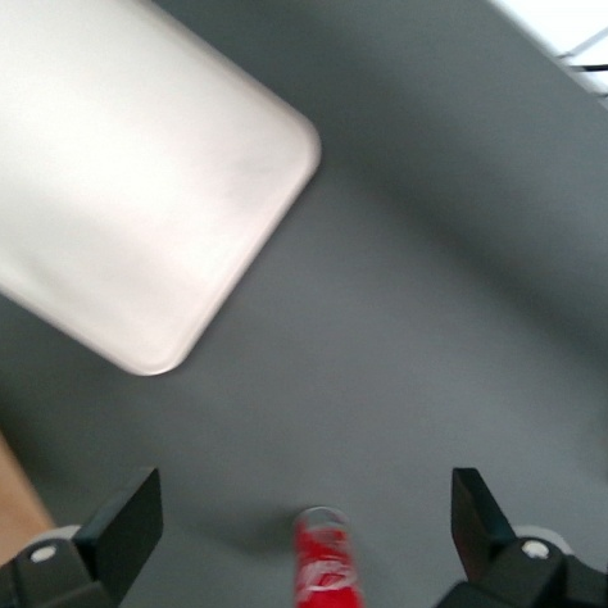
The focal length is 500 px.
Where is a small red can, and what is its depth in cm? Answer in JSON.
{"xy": [329, 577], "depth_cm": 40.0}
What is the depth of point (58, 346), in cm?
45.2
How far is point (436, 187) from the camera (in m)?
0.46
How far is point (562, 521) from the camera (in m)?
0.52
